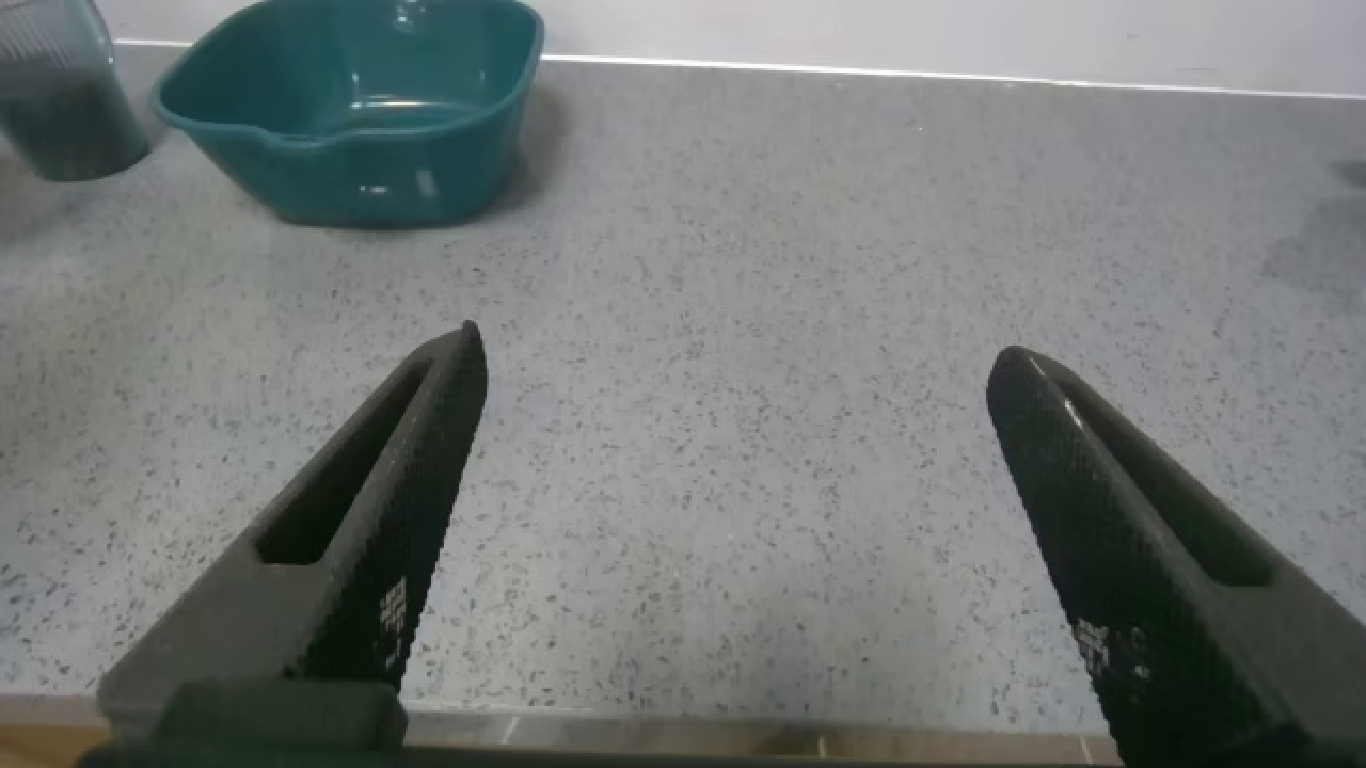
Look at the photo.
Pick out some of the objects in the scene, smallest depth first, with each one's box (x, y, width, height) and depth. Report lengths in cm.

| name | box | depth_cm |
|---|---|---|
| clear plastic cup | [0, 0, 149, 181] | 43.7 |
| teal plastic basin | [152, 0, 392, 228] | 53.0 |

